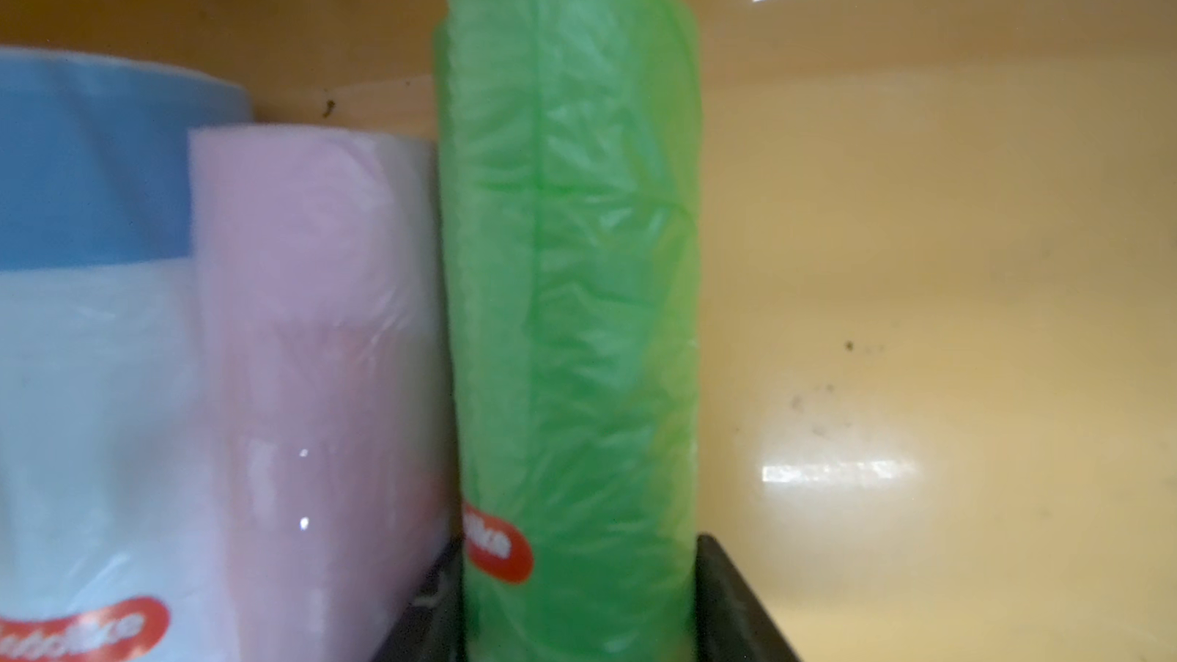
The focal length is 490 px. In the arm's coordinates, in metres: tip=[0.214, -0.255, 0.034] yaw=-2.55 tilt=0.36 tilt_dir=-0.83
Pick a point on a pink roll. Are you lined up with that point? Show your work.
Pink roll: pixel (317, 346)
Spot straight below the gripper: (585, 554)
Error right in the image: about -0.039 m
Error up in the image: about 0.043 m
Image right, in the arm's axes = (cos(yaw), sin(yaw)) = (cos(-2.55), sin(-2.55)) = (-0.830, -0.558)
Image up, in the arm's axes = (-sin(yaw), cos(yaw)) = (0.558, -0.830)
Move = error right * image right + error up * image up = -0.039 * (-0.830, -0.558) + 0.043 * (0.558, -0.830) = (0.056, -0.014) m
Target = tip + move = (0.214, -0.255) + (0.056, -0.014) = (0.270, -0.269) m
Distance to move = sqrt(0.056^2 + (-0.014)^2) = 0.058 m
Lined up (within 0.02 m)? 0.058 >= 0.02, so no
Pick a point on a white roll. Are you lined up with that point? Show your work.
White roll: pixel (56, 421)
Spot straight below the gripper: (585, 554)
Error right in the image: about -0.076 m
Error up in the image: about 0.033 m
Image right, in the arm's axes = (cos(yaw), sin(yaw)) = (cos(-2.55), sin(-2.55)) = (-0.830, -0.558)
Image up, in the arm's axes = (-sin(yaw), cos(yaw)) = (0.558, -0.830)
Move = error right * image right + error up * image up = -0.076 * (-0.830, -0.558) + 0.033 * (0.558, -0.830) = (0.081, 0.015) m
Target = tip + move = (0.214, -0.255) + (0.081, 0.015) = (0.295, -0.240) m
Distance to move = sqrt(0.081^2 + 0.015^2) = 0.082 m
Lined up (within 0.02 m)? 0.082 >= 0.02, so no
